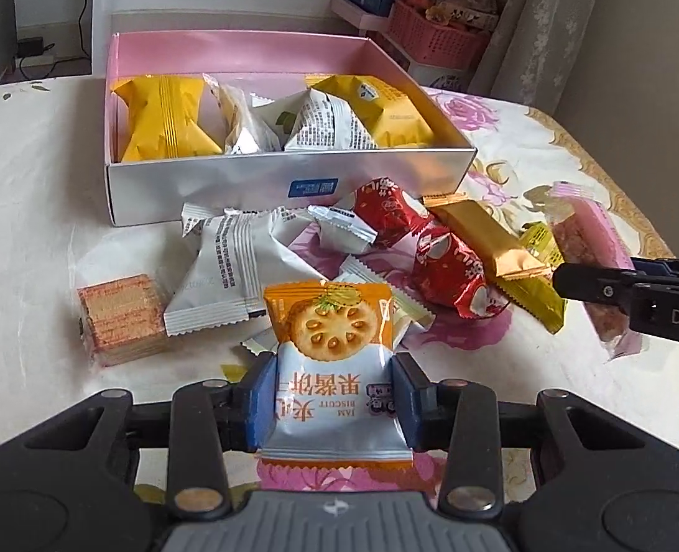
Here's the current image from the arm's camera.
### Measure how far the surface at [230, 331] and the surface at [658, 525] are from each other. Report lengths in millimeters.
205

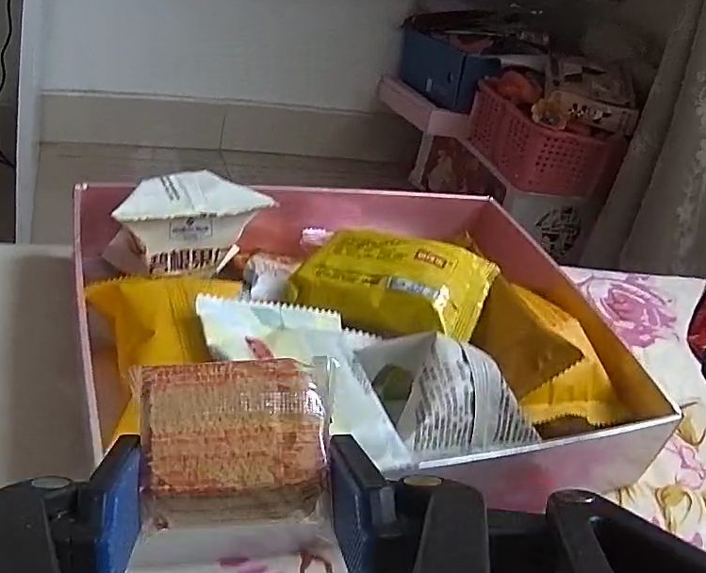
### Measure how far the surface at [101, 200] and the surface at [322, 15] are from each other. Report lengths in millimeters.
935

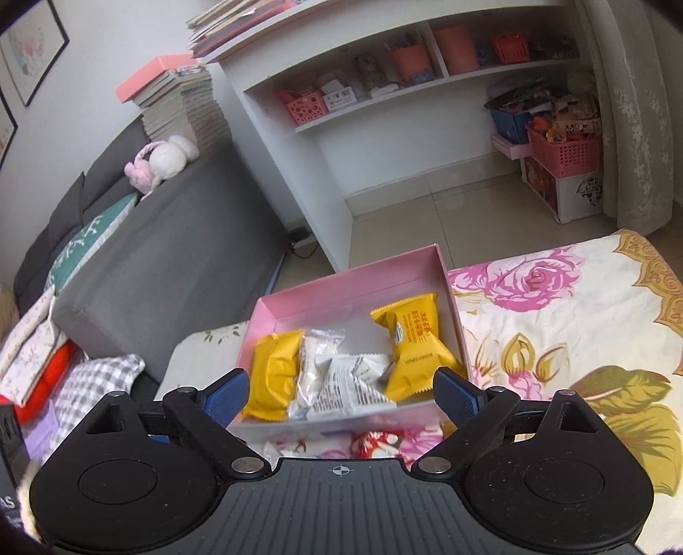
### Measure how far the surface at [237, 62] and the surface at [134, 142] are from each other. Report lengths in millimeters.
488

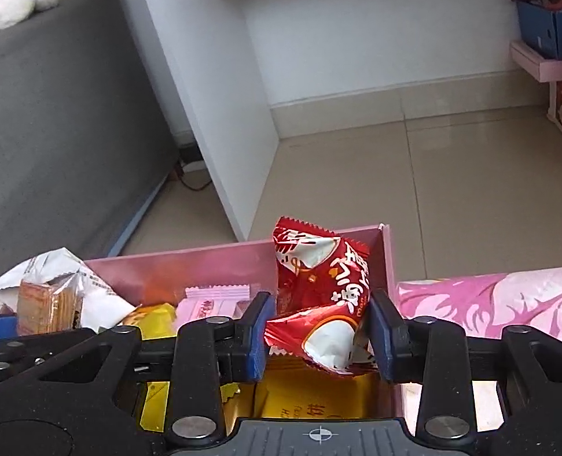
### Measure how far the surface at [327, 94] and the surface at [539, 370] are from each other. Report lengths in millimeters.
1018

